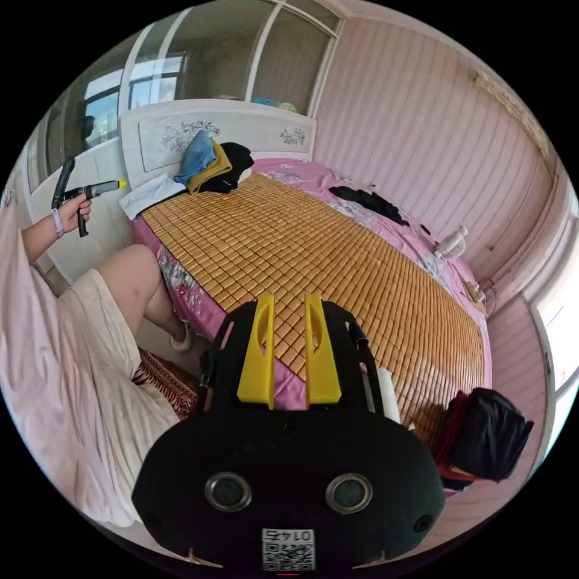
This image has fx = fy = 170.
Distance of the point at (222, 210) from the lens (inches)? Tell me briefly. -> Around 27.0 inches.
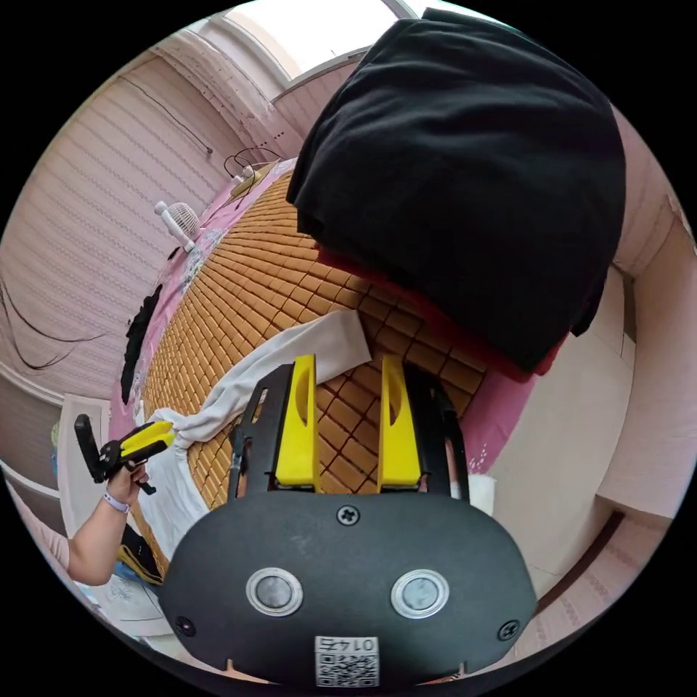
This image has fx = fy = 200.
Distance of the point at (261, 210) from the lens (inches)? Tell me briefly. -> Around 21.5 inches.
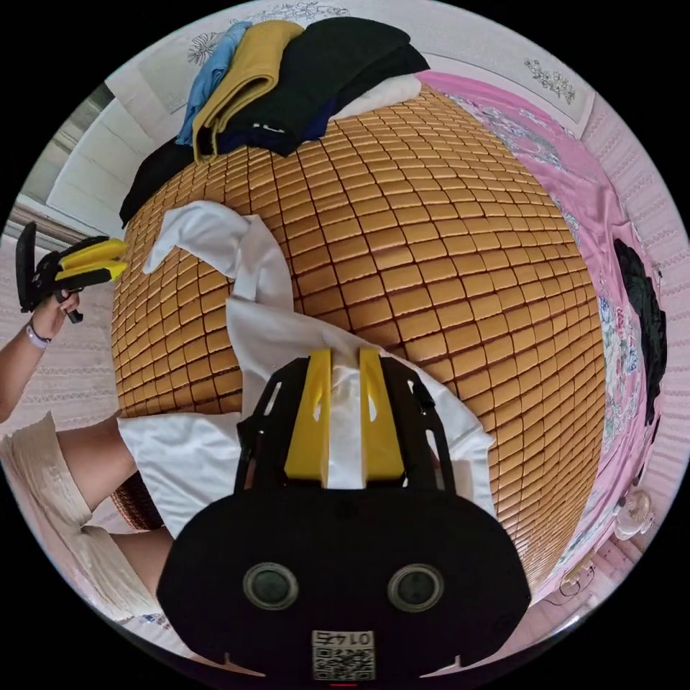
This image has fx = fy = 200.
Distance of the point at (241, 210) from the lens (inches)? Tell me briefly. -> Around 7.7 inches.
